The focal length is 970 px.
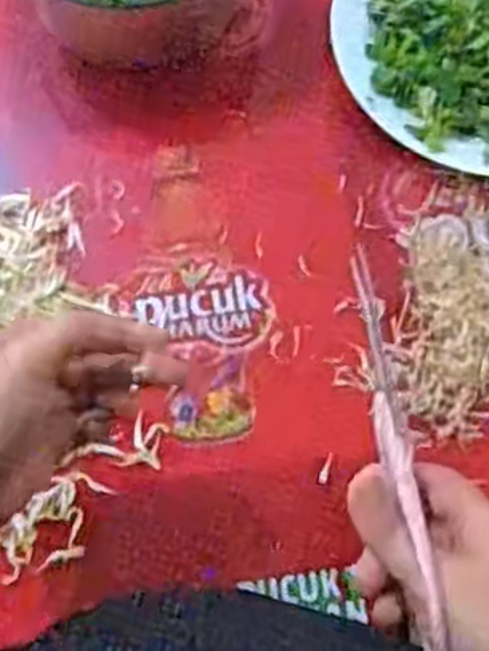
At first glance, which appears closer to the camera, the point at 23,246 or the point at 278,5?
the point at 23,246

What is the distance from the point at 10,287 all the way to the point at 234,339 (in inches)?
5.68

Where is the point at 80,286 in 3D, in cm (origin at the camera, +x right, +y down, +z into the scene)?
(-10.4, -2.5, 61.4)

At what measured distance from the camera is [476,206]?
0.646 meters

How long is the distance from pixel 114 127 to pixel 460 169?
0.232 m

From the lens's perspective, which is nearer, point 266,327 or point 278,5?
point 266,327

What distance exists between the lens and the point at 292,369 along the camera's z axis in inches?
24.15

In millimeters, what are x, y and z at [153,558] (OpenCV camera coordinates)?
(-54, 134, 589)

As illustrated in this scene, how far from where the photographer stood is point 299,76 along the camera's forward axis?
68.0cm

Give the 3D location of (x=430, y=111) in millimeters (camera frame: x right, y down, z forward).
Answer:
(122, -140, 636)

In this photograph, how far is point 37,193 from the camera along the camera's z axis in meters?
0.631

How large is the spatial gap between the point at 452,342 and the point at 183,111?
9.29 inches

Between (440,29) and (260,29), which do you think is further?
(260,29)

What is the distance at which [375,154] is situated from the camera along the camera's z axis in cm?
66.0

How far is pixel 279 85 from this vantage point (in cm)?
67.9

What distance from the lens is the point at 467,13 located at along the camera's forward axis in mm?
621

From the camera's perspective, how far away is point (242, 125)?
0.668 metres

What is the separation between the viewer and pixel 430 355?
0.615 meters

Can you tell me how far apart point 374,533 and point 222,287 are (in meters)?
0.234

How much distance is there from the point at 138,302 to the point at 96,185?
87 mm

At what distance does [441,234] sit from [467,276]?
32mm
